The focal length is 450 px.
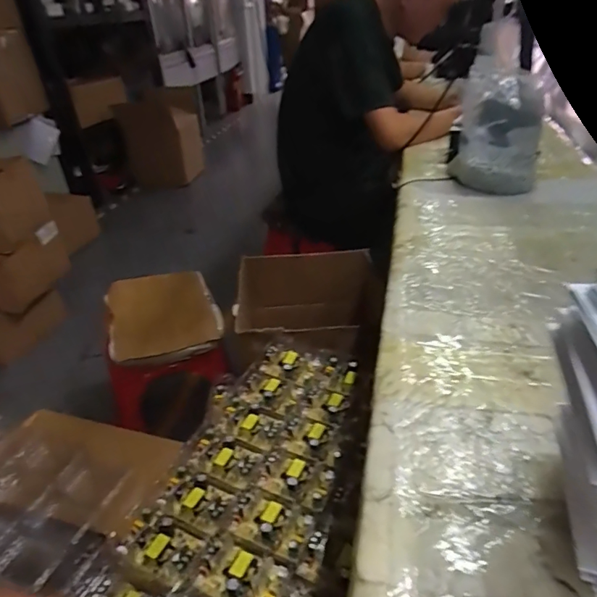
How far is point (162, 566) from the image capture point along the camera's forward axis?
547 mm

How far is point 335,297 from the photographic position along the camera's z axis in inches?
52.28

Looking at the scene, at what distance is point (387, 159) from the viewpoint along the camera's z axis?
144.1cm

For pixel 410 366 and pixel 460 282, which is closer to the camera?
pixel 410 366

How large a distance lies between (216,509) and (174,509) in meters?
0.06

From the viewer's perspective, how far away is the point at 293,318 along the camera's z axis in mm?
1369

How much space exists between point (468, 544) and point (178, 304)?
909mm

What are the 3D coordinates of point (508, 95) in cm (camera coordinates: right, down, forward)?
(36.7, -35.4, 79.0)

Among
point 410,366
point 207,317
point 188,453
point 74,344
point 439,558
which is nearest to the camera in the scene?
point 439,558

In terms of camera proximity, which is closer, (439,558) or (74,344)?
(439,558)

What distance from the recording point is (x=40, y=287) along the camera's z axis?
1.68 metres

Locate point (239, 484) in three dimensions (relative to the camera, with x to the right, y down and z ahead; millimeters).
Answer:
(-84, 265, 645)

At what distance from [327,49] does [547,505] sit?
3.582 ft

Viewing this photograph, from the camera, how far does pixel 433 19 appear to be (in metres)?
1.20

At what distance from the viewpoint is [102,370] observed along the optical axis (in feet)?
5.29

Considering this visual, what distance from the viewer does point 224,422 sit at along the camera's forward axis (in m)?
0.73

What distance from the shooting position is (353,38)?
1118 millimetres

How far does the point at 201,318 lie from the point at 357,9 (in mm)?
825

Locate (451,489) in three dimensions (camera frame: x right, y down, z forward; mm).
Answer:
(127, 160, 378)

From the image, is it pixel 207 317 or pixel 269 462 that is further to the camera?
pixel 207 317

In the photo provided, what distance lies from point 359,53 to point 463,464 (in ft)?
3.53

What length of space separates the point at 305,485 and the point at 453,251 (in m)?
0.42

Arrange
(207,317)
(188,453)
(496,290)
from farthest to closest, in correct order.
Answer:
(207,317), (188,453), (496,290)
